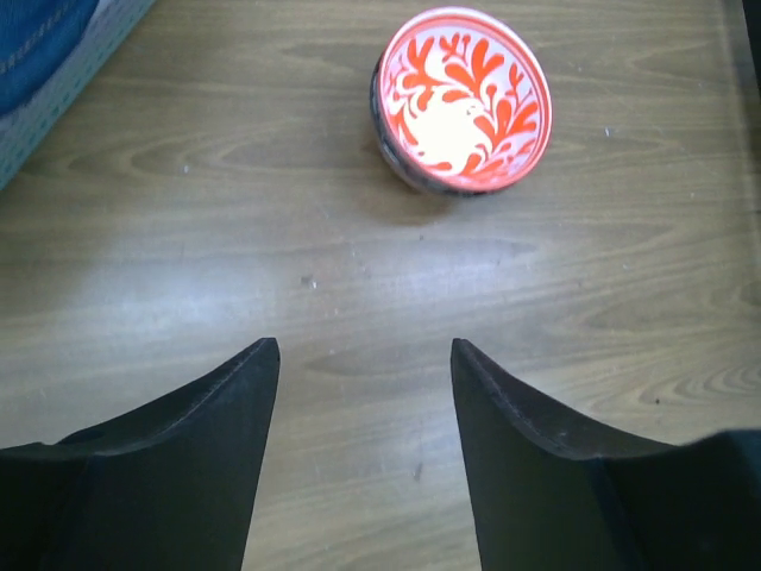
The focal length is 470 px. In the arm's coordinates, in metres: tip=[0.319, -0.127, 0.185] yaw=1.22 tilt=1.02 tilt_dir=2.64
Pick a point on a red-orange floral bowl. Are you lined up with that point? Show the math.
Red-orange floral bowl: at (460, 106)
Going straight down, the gripper lands at: (313, 351)
Offset right in the picture ≈ 0.096 m
Offset up in the picture ≈ 0.169 m
Picture right, in the arm's axes = (cos(yaw), sin(yaw)) = (cos(1.22), sin(1.22)) = (0.344, 0.939)
Picture up, in the arm's axes = (-sin(yaw), cos(yaw)) = (-0.939, 0.344)
Move = offset right × picture right + offset up × picture up = 0.096 × (0.344, 0.939) + 0.169 × (-0.939, 0.344) = (-0.126, 0.148) m
Goal = tip + move = (0.319, -0.127) + (-0.126, 0.148) = (0.193, 0.021) m
Distance to move = √((-0.126)² + 0.148²) = 0.194 m
Lined up (within 0.02 m)? 0.194 ≥ 0.02, so no
